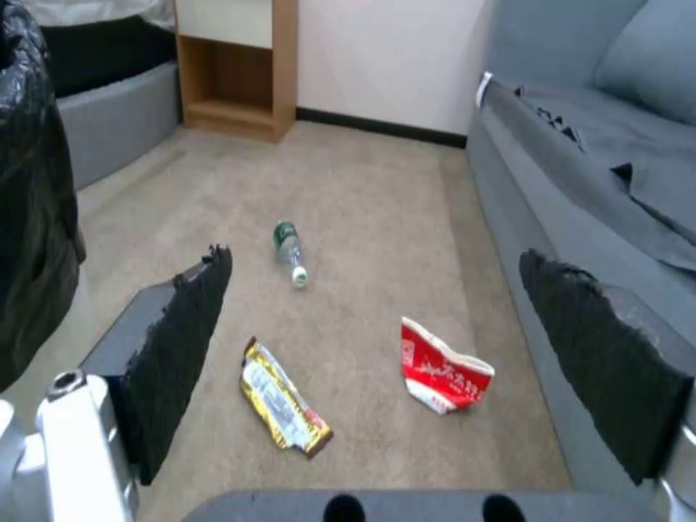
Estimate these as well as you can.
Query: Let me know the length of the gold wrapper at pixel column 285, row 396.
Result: 17.9 cm.
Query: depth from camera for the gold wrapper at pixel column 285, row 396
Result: 56.5 cm.
